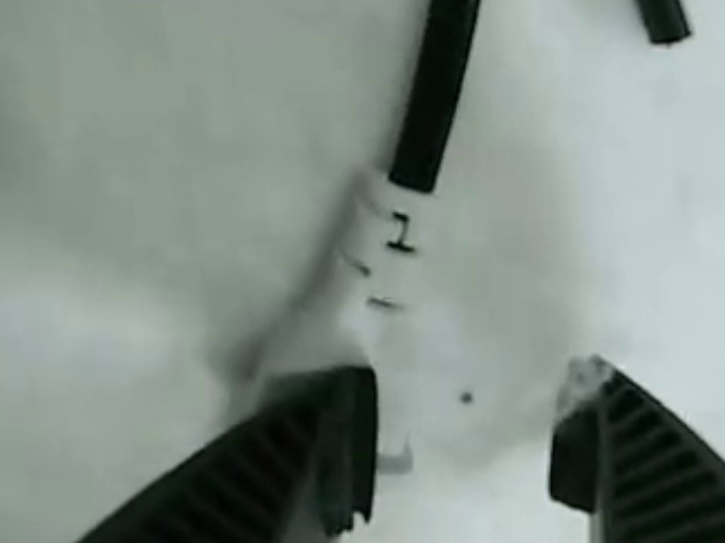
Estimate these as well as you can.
Q: Estimate the distance between the camera and the plug @ (377, 275). Round it.
A: roughly 5 inches
Q: Estimate the distance between the camera and the spot at pixel (298, 16). Round it.
A: roughly 4 inches
Q: Estimate the distance between the camera and the spot at pixel (104, 407). Round it.
A: roughly 5 inches
Q: Estimate the distance between the camera and the spot at pixel (92, 470). Round it.
A: roughly 6 inches
Q: Estimate the distance between the camera and the spot at pixel (276, 535). Round it.
A: roughly 4 inches
